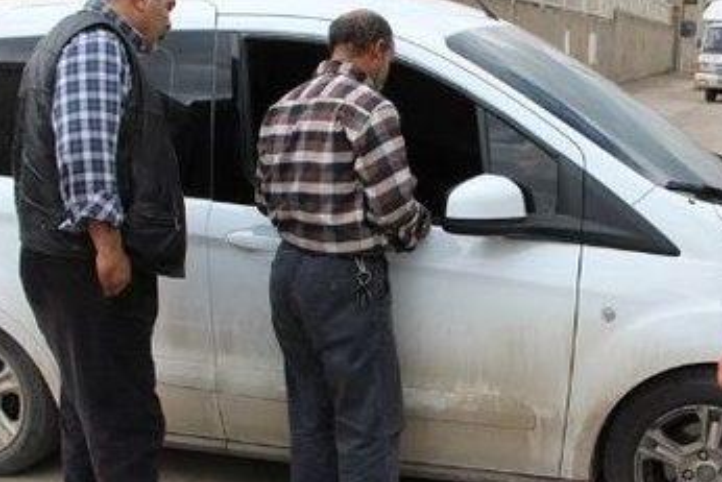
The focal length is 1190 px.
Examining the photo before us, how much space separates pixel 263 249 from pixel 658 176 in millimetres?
1305

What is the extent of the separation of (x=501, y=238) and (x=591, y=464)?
0.80 meters

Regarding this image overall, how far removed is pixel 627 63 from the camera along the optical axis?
39627 millimetres

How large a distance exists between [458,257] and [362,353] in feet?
1.54

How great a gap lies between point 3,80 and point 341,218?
161 cm

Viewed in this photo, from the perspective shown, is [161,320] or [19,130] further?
[161,320]

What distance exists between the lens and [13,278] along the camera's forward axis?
430 cm

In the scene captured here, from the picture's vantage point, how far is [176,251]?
10.8ft

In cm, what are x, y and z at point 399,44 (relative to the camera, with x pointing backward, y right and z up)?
(-393, 13, 65)

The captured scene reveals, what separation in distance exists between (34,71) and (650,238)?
186cm

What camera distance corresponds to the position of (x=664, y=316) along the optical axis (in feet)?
11.7

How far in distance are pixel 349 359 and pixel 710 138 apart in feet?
57.1

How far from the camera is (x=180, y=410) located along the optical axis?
423 cm

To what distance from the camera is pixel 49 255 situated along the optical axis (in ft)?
10.7

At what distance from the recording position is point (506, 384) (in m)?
3.79

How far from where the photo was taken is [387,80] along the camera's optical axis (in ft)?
12.8

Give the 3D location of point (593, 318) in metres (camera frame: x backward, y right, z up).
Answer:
(-3.65, 0.72, -0.24)

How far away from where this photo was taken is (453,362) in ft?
12.5

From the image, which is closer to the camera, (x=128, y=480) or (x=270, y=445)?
(x=128, y=480)

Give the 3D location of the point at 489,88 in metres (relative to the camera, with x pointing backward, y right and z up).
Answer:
(-3.84, 0.42, 0.49)

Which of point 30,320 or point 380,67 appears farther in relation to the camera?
point 30,320
